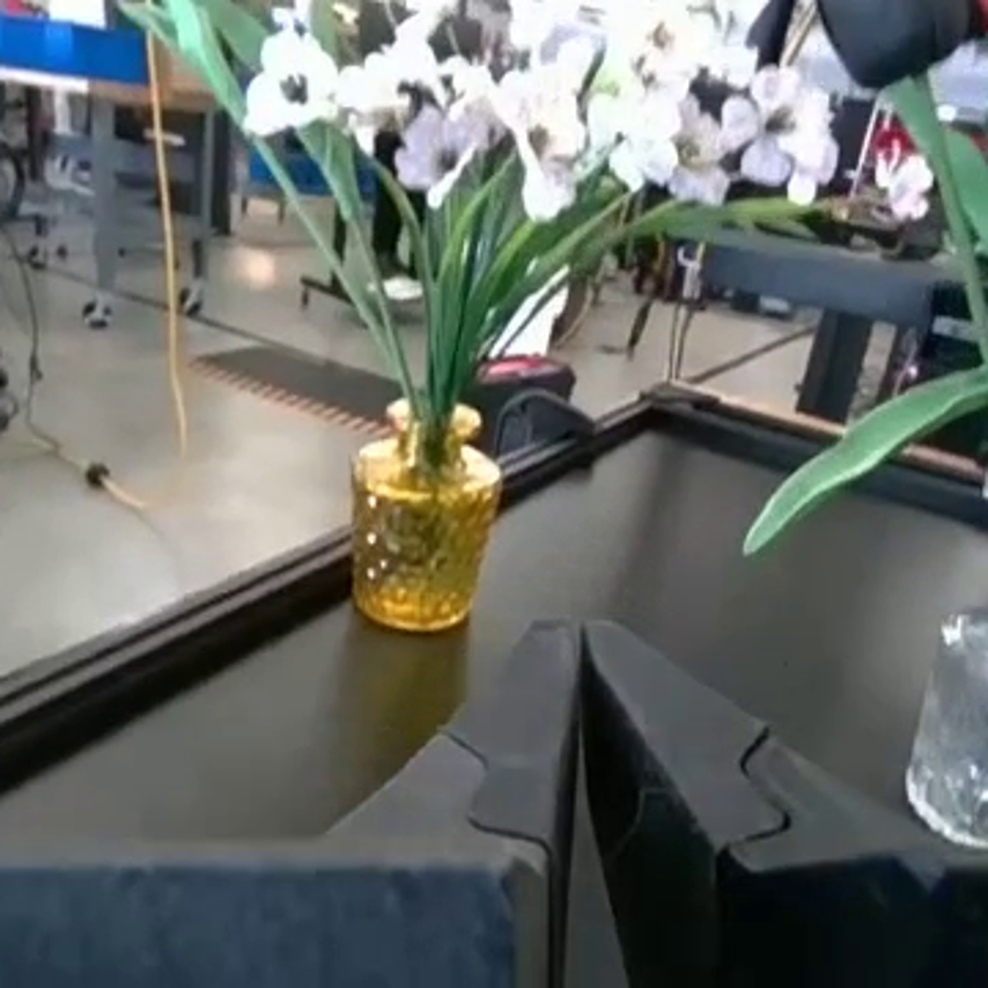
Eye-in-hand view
Could a parallel gripper set to 20 cm close around the yellow vase? Write 1 for yes and 0 for no.
Answer:
1
